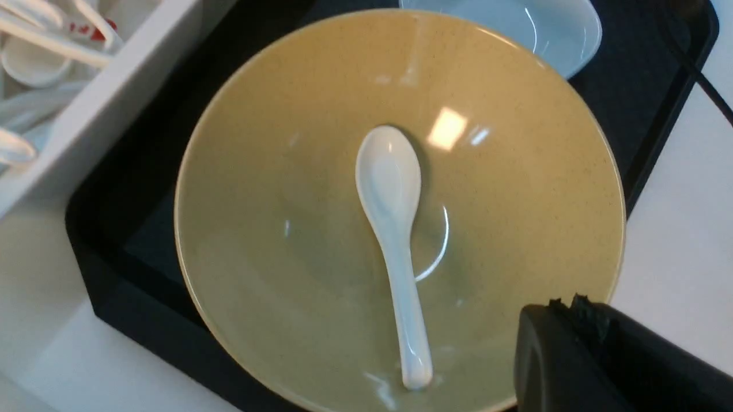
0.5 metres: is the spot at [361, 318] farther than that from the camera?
no
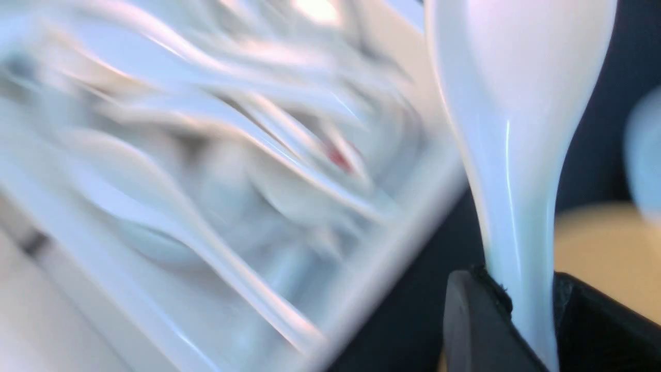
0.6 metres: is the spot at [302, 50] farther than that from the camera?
no
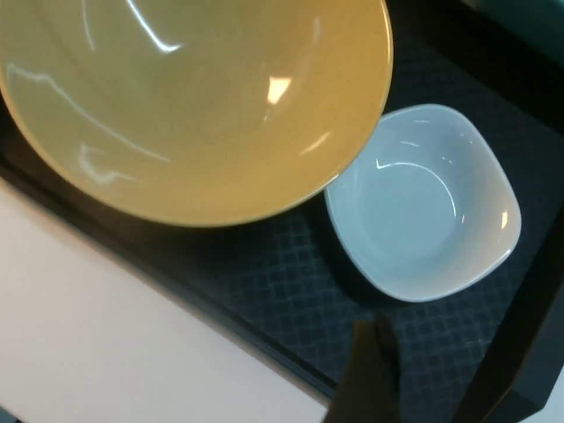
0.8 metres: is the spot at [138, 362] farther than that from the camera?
no
